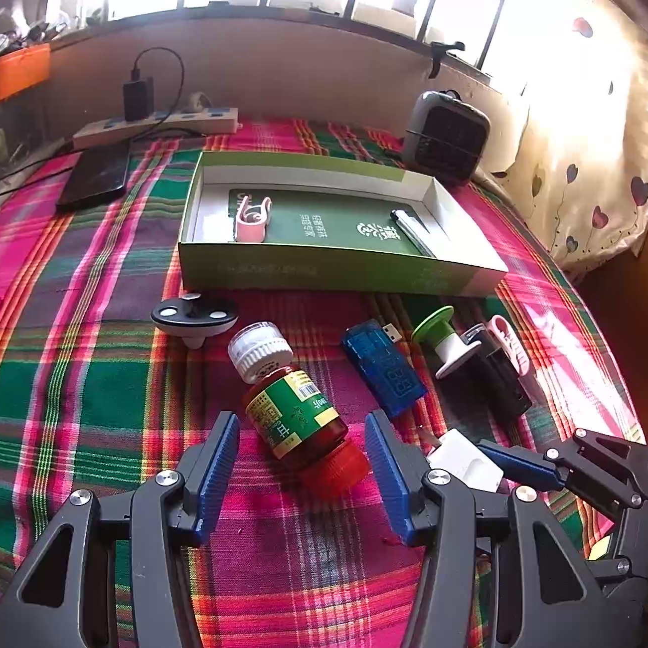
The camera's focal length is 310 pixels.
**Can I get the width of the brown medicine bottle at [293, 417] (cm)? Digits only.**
3.0

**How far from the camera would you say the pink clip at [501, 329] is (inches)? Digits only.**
7.7

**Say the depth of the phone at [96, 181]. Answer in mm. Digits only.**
232

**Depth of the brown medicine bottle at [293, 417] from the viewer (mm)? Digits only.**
115

